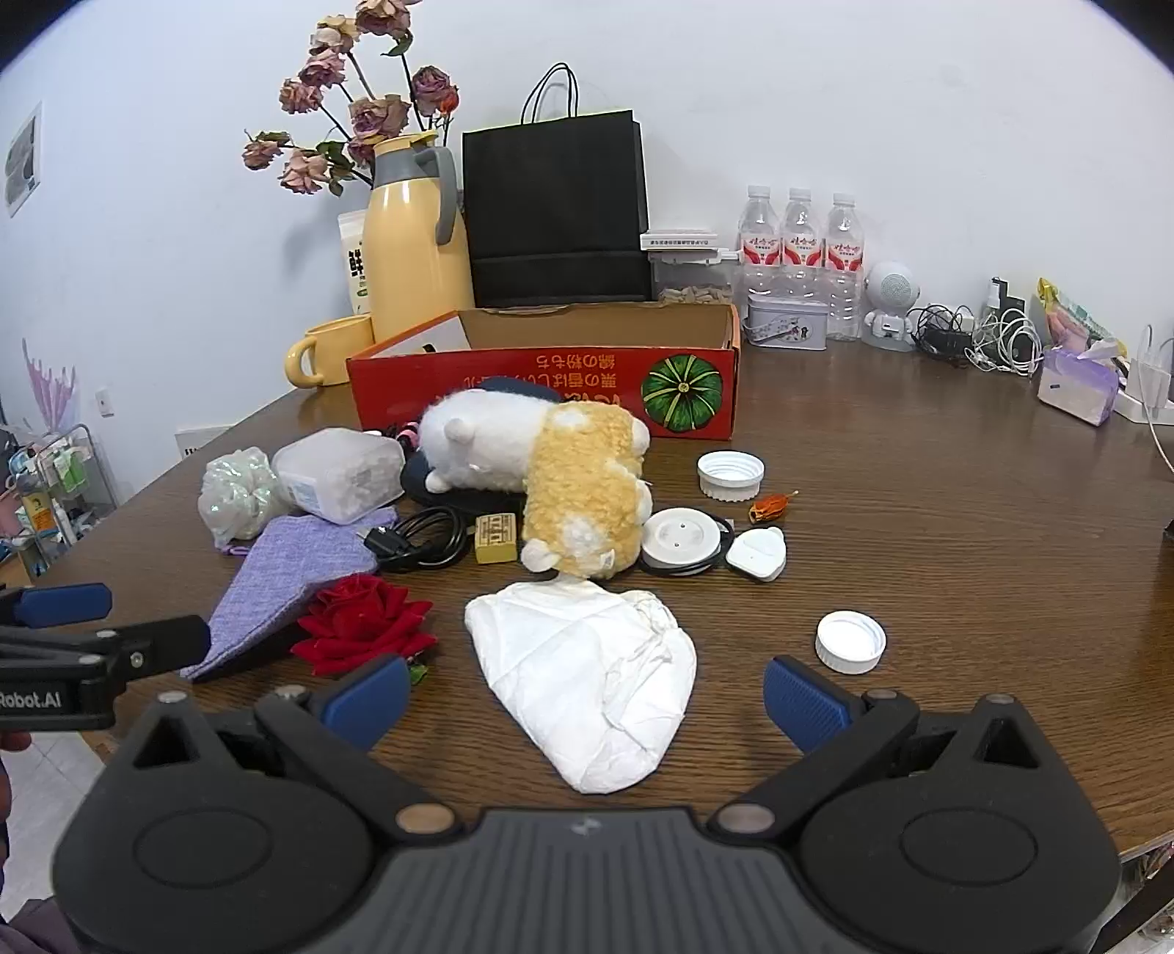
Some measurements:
more remote of the yellow mug and the white tissue located at 593,671 - the yellow mug
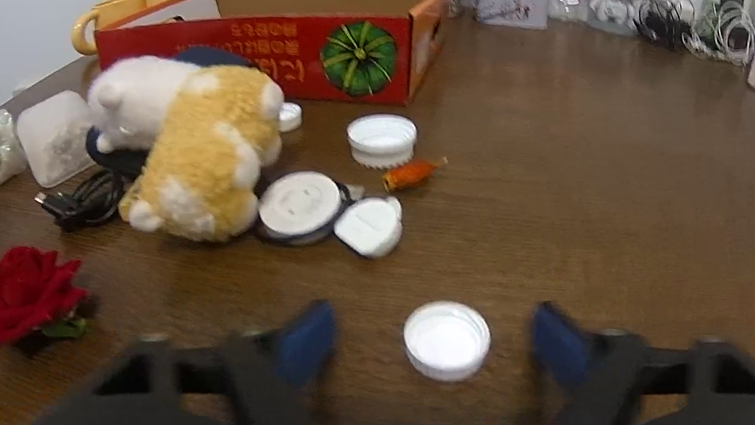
more remote of the white round cap located at 448,338 and the red cardboard box - the red cardboard box
